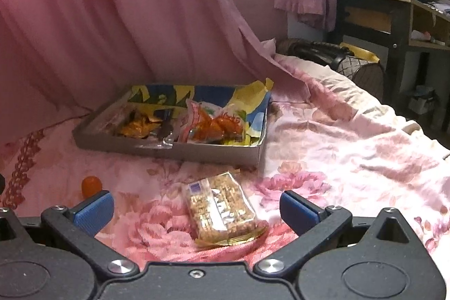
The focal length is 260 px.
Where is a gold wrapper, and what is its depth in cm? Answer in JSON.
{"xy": [225, 218], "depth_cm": 29.5}
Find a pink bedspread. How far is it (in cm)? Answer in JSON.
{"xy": [326, 152], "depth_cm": 40.8}
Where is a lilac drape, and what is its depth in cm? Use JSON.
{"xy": [53, 1], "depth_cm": 50.3}
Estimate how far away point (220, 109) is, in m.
0.54
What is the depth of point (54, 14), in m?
0.52
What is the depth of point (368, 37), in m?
0.71
